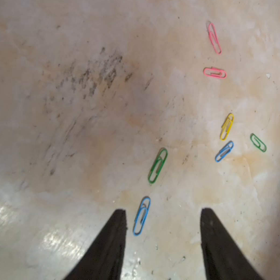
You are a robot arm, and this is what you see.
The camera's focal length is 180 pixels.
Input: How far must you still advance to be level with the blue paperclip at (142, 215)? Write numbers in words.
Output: Four centimetres.
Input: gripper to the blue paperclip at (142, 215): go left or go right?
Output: Left.
